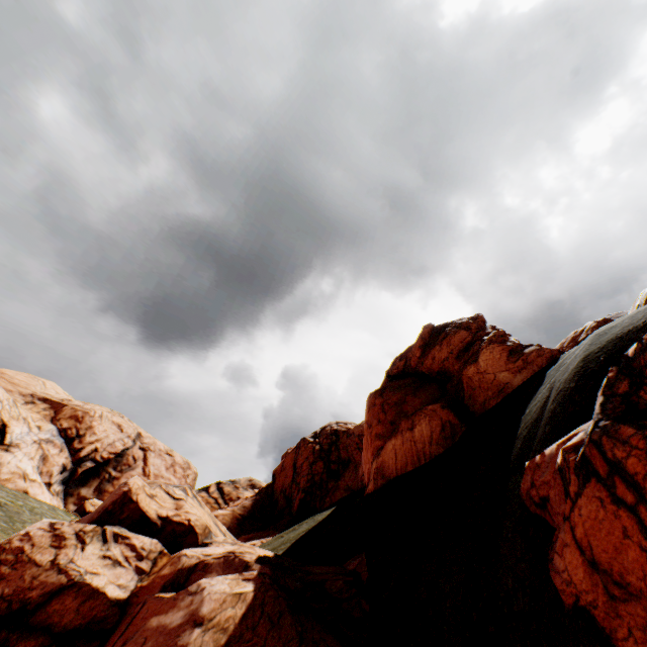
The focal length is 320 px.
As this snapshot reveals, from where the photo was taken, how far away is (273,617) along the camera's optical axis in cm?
834

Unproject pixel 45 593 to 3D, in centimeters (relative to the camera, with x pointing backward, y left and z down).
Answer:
(-1045, 896, 873)

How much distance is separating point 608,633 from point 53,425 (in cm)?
6121

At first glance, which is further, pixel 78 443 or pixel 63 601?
pixel 78 443

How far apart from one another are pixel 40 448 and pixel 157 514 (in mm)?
40695

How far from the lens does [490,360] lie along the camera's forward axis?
15.5 m

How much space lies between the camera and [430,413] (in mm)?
17531

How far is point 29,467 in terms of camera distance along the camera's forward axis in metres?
39.7

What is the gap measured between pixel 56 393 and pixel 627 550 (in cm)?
7251

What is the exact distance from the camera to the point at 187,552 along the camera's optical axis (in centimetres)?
1231

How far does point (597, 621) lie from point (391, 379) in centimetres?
1945

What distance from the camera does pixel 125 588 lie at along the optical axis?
38.0 feet

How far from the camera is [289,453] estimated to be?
138ft

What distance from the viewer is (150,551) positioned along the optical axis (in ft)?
43.9

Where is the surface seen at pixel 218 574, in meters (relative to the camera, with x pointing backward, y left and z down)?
(-10.83, 3.50, 8.41)

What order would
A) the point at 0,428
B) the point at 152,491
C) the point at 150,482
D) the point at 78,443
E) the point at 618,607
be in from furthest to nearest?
the point at 78,443 → the point at 0,428 → the point at 150,482 → the point at 152,491 → the point at 618,607

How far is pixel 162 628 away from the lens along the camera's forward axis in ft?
27.6

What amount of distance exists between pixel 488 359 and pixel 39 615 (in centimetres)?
1922

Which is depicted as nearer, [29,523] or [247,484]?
[29,523]

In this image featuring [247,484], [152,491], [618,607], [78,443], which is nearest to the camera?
[618,607]

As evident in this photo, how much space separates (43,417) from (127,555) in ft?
159

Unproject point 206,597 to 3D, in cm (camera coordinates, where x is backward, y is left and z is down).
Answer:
(-848, 306, 719)

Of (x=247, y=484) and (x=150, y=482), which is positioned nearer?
(x=150, y=482)
